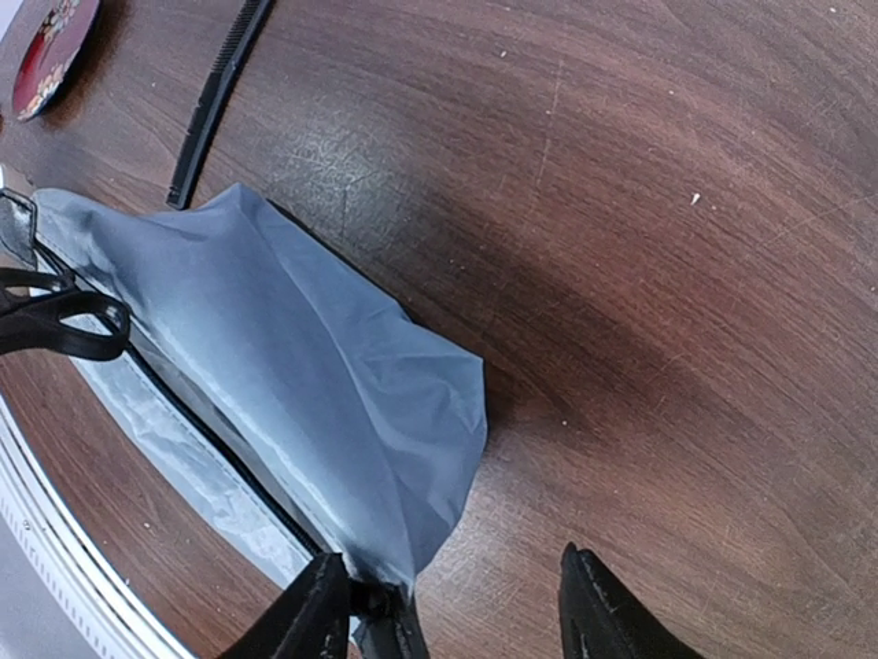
**If this photo were rotated 360 degrees, which side would the scissors at (x=50, y=301) be on, left or right? Return JSON.**
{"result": "left"}

**If the camera may only move in a straight line, which of the black comb at (x=196, y=144) or the scissors at (x=50, y=301) is the shorter trip to bump? Return JSON.**
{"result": "the scissors"}

**A stop to keep the black comb at (x=196, y=144) from being shoved away by the gripper should go on which side of the black comb at (x=196, y=144), left or right, in the camera's view? Return JSON.**
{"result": "left"}

